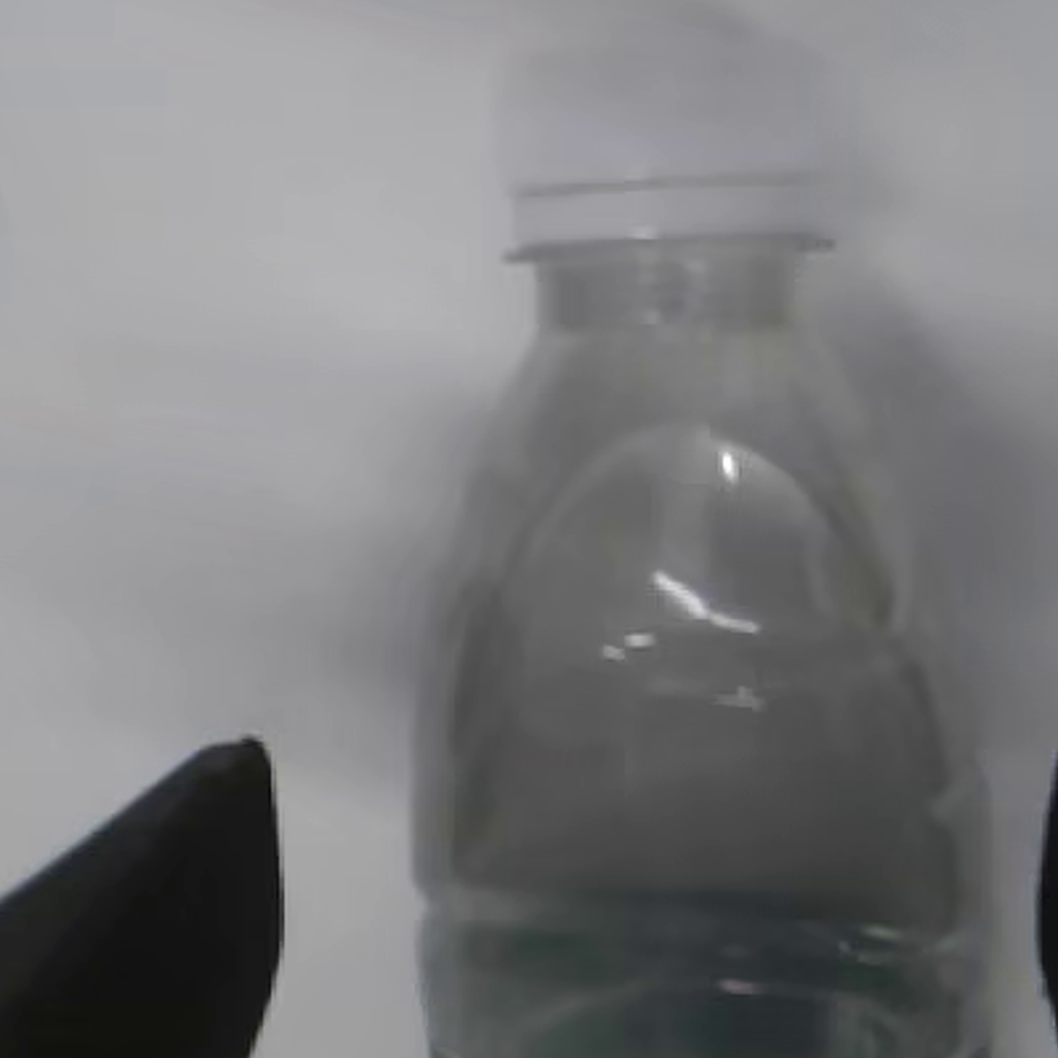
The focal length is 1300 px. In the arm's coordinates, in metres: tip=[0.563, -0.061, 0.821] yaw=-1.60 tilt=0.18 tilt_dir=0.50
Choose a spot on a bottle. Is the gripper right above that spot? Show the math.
Bottle: at (695, 780)
Where the gripper would land: (672, 700)
Gap right in the picture: about 0.003 m
Gap up in the picture: about -0.009 m
Picture right, in the arm's axes = (cos(yaw), sin(yaw)) = (cos(-1.60), sin(-1.60)) = (-0.029, -1.000)
Picture up, in the arm's axes = (-sin(yaw), cos(yaw)) = (1.000, -0.029)
Move = gap right * picture right + gap up * picture up = 0.003 * (-0.029, -1.000) + (-0.009) * (1.000, -0.029) = (-0.009, -0.003) m
New position = tip + move = (0.563, -0.061) + (-0.009, -0.003) = (0.554, -0.064) m
Distance to move = sqrt((-0.009)^2 + (-0.003)^2) = 0.009 m
Lined up (within 0.02 m)? 0.009 < 0.02, so yes
